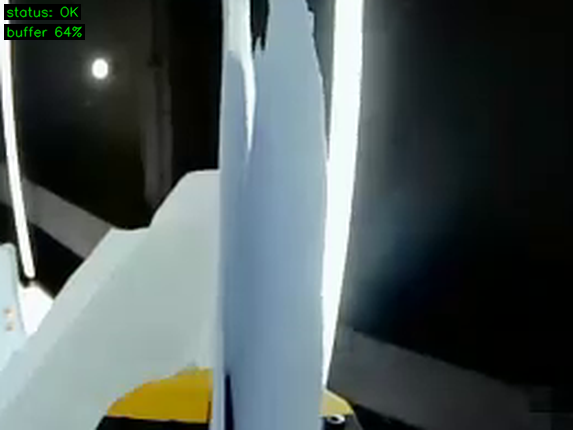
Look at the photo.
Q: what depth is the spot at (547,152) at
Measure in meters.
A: about 1.76 m
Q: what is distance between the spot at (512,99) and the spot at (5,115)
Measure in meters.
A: about 4.25 m
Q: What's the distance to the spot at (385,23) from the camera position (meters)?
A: about 1.94 m
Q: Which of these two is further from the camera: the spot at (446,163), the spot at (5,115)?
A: the spot at (5,115)
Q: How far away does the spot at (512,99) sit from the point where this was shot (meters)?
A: about 1.78 m
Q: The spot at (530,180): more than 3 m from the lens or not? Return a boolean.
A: false
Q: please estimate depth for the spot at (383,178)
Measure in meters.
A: about 2.19 m
